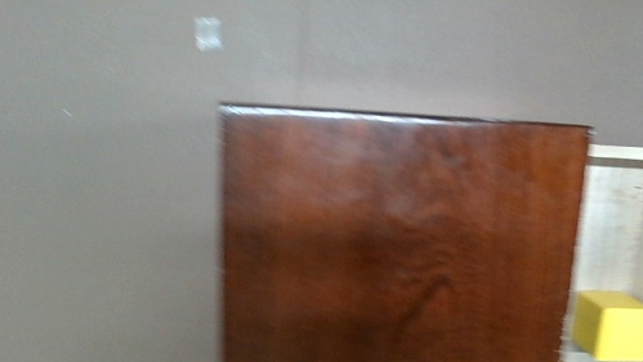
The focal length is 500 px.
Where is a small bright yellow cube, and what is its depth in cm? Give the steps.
Pixel: (615, 323)
Endpoints: (609, 361), (619, 292)
Size in pixels = sqrt((619 - 609)**2 + (361 - 292)**2) = 70 px
Actual size ~ 6.3 cm
Depth = focal length * actual size / size in pixels = 500 * 6.3 / 70 = 45.0 cm
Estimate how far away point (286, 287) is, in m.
0.35
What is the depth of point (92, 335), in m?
0.55
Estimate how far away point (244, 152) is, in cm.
33.1
